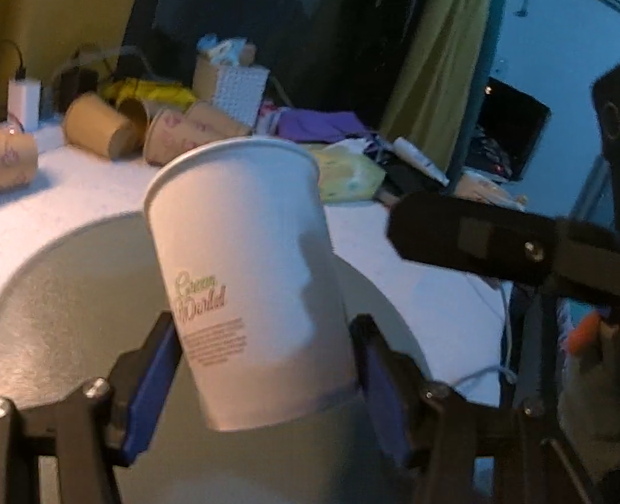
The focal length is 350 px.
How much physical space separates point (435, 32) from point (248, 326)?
1.182 metres

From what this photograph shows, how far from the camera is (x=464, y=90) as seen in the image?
3.423 feet

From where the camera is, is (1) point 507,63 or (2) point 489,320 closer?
(2) point 489,320

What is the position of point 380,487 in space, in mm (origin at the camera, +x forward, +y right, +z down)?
(165, 45, 133)

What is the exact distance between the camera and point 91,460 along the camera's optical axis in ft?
0.158

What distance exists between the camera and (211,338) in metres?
0.095

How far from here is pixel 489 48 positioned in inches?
38.14

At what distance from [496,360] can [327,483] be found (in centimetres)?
22.4

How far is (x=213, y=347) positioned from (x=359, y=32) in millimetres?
1181

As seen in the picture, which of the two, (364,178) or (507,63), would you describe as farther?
(507,63)

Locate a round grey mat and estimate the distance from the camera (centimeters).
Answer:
[66,322], 17.4 centimeters

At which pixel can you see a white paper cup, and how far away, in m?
[249,276], 0.096 m

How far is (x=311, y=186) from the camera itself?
0.377 feet

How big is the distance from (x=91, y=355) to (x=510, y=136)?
1.940 m

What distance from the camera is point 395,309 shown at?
1.019ft

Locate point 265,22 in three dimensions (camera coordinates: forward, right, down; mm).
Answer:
(706, -91, -550)

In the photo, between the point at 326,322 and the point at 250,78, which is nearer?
the point at 326,322

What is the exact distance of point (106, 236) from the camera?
0.819 feet

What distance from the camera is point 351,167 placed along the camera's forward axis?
1.432 feet
